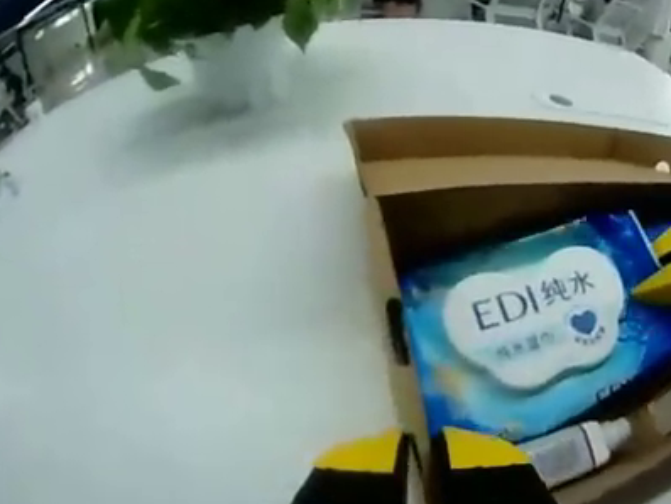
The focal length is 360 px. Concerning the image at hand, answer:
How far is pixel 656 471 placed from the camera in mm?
120

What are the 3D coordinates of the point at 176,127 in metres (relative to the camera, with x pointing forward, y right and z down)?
(0.487, -0.252, -0.186)

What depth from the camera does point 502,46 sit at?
2.101ft

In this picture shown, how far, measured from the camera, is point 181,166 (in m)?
0.40

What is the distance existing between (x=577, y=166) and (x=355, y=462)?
0.32 meters

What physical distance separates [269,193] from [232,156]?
10.0 cm

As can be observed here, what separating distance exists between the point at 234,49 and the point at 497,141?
34.3 centimetres

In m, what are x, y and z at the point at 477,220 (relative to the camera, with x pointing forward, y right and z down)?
(0.191, 0.080, -0.018)

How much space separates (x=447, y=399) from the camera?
6.37 inches

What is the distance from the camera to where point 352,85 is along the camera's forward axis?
0.50 metres

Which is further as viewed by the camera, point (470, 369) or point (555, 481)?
point (470, 369)

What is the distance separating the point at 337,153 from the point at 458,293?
0.23 m

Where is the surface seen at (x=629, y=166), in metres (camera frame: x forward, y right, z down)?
(0.265, 0.291, -0.095)

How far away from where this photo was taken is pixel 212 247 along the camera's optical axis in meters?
0.30

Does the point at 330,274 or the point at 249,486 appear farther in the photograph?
the point at 330,274

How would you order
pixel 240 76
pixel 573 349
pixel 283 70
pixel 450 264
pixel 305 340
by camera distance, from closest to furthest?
1. pixel 573 349
2. pixel 450 264
3. pixel 305 340
4. pixel 240 76
5. pixel 283 70

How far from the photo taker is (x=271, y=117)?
1.483 ft

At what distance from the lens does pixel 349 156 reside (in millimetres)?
364

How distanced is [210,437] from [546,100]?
57.8 cm

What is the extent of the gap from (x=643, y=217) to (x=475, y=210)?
0.14 meters

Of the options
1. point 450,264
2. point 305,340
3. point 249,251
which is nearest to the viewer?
point 450,264

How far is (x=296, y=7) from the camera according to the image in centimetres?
32.4

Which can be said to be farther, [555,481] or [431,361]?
[431,361]
